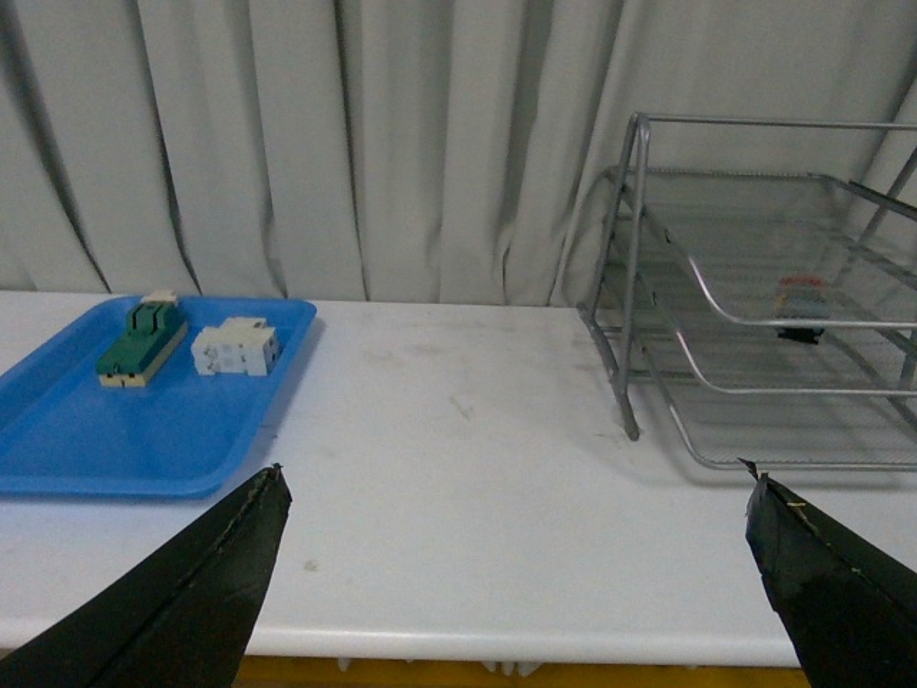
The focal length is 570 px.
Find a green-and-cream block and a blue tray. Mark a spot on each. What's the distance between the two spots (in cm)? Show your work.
Green-and-cream block: at (139, 340), depth ≈ 58.1 cm
Blue tray: at (142, 416), depth ≈ 53.1 cm
Difference across the image ≈ 7.8 cm
Depth difference = 58.1 − 53.1 = 5.0 cm
Distance = √(difference across the image² + depth difference²) = √(7.8² + 5.0²) = 9.3 cm
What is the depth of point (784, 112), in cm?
60.0
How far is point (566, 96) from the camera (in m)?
0.58
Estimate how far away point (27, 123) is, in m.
0.60
